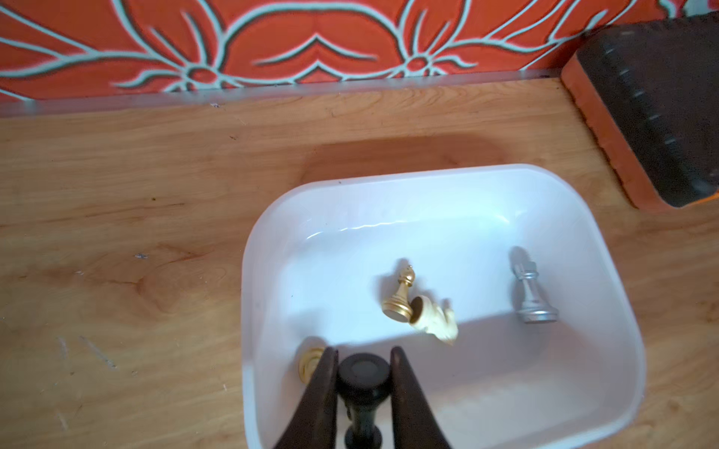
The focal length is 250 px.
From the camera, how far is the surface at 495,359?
Roughly 20.7 cm from the viewpoint.
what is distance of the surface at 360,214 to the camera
Looks like 20.9 cm.
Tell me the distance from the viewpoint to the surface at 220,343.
About 18.8 cm from the camera.
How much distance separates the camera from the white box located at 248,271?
Depth: 14.4 cm.
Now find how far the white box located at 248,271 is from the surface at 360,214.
Looks like 9.6 cm.
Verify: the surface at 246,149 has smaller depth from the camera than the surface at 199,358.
Nope
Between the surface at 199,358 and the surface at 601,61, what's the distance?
~46.5 cm
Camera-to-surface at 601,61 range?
Somewhere near 27.3 cm.
